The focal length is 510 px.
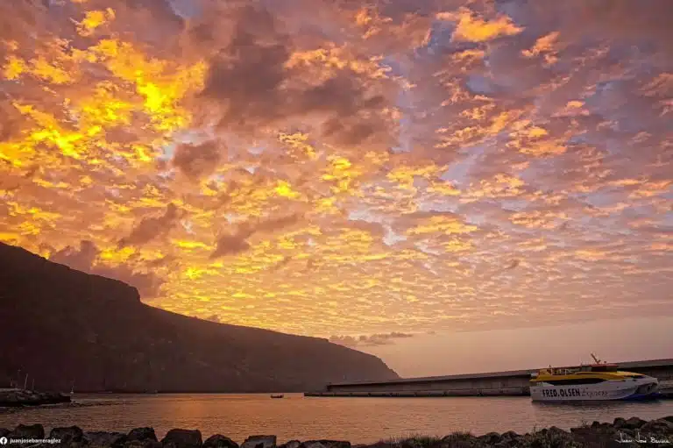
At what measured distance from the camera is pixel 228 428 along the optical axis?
74.1 m

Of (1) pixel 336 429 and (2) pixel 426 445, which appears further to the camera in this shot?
(1) pixel 336 429

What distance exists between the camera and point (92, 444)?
117ft

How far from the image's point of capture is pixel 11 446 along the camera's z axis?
3353 centimetres

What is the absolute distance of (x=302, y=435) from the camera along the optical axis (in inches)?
2340

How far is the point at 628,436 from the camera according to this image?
3178 centimetres

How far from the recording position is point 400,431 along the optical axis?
58.4m

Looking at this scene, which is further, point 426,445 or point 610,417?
point 610,417

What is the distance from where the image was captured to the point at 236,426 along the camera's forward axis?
77.5m

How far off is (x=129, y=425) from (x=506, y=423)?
185 feet

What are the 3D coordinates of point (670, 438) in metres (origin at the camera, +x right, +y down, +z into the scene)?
(19.49, 12.51, 29.73)

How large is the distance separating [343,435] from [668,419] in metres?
32.0

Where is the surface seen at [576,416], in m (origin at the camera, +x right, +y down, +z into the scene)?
(31.27, 25.15, 66.56)

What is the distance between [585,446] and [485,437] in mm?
9376

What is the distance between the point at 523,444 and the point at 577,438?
11.4 feet

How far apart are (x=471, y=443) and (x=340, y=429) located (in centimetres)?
3725

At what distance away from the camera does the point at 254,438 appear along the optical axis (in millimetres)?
36281

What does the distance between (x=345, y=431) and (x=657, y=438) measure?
128 feet

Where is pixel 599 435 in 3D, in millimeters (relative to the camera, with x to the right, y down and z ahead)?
(16728, 13416, 32406)

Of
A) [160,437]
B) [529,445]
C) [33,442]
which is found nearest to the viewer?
[529,445]

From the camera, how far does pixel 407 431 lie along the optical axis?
2254 inches

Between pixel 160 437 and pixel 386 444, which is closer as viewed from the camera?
pixel 386 444

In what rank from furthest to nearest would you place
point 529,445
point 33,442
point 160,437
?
point 160,437
point 33,442
point 529,445
